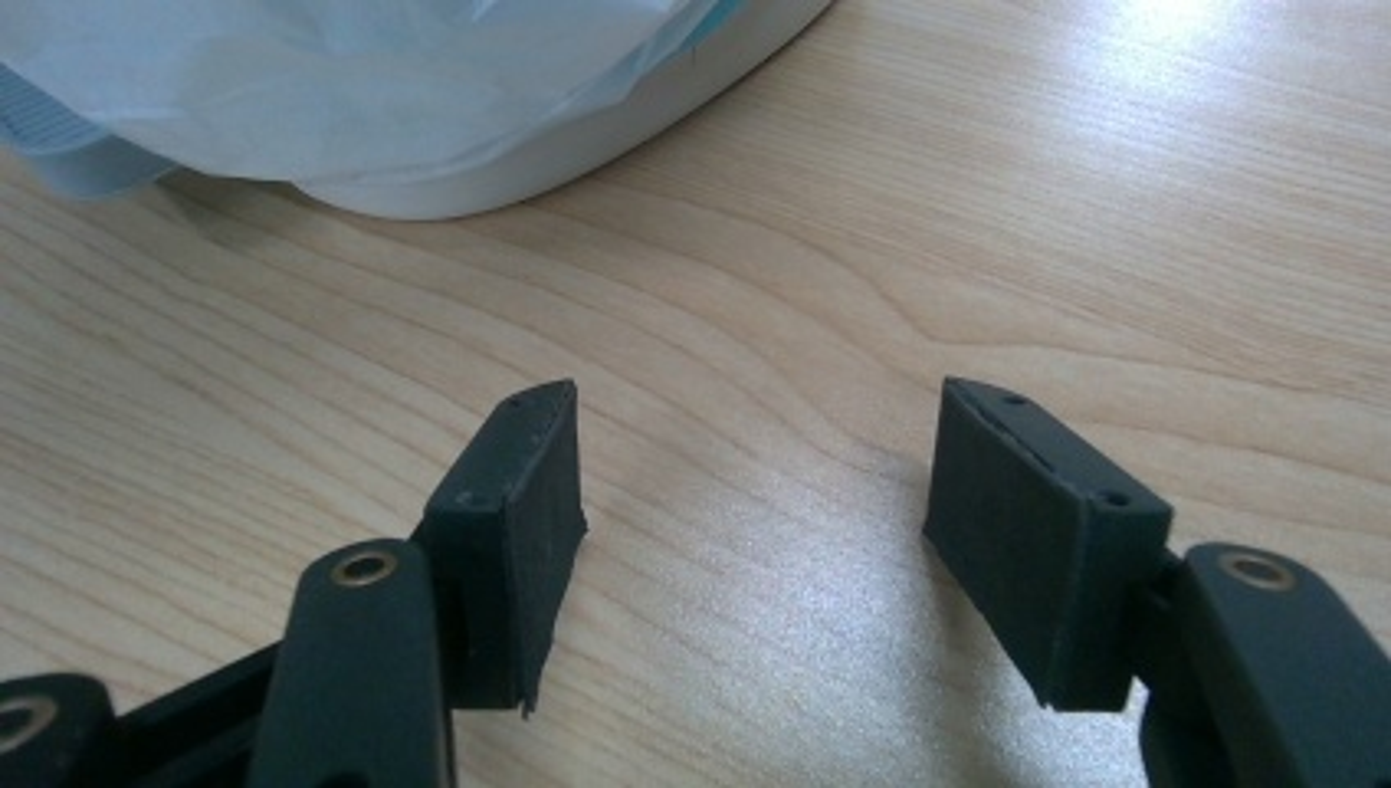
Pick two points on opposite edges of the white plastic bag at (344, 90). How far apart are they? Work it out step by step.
Actual span ≈ 8.2 cm
Edges: (47, 90), (628, 90)
Span in the image = 628 - 47 = 581 px
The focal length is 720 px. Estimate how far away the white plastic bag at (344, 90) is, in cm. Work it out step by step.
Depth = focal length × actual span / span in the image = 720 × 8.2 / 581 = 10.2 cm
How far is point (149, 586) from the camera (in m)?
0.112
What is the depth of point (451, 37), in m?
0.088
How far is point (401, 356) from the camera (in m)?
0.132
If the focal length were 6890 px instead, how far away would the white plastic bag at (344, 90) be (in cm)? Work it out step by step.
Depth = focal length × actual span / span in the image = 6890 × 8.2 / 581 = 97.2 cm
